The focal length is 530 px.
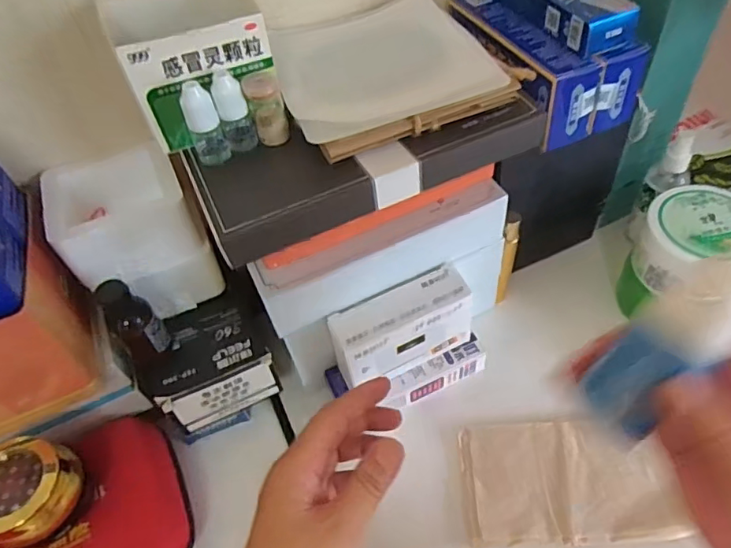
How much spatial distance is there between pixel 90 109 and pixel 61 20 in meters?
0.06

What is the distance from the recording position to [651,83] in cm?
42.7

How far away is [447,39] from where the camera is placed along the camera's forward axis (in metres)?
0.37

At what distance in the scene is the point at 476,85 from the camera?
34.6 cm

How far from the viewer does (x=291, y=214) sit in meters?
0.34

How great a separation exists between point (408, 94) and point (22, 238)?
266 mm

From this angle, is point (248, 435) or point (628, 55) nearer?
point (628, 55)

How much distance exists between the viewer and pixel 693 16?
1.290ft

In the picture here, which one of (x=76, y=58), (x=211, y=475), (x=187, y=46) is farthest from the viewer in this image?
(x=211, y=475)

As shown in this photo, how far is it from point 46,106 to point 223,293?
18.0 centimetres

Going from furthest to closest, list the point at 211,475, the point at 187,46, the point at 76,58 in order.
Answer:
the point at 211,475 → the point at 76,58 → the point at 187,46

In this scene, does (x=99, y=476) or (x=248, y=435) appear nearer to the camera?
(x=99, y=476)

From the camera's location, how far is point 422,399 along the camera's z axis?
1.518ft

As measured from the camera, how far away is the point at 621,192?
54.0cm

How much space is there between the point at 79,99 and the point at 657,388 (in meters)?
0.40

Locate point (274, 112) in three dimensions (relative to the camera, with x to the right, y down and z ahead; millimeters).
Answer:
(-58, -104, 349)

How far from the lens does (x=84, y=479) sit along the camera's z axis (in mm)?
384

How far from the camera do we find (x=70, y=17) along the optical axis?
1.153ft

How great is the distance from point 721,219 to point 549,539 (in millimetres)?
287

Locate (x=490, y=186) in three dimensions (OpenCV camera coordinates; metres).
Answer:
(0.099, -0.069, 0.414)

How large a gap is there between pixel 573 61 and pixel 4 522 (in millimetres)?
480

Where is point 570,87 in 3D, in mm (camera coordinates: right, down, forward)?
(144, -131, 364)

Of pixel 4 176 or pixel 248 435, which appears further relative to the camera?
pixel 248 435
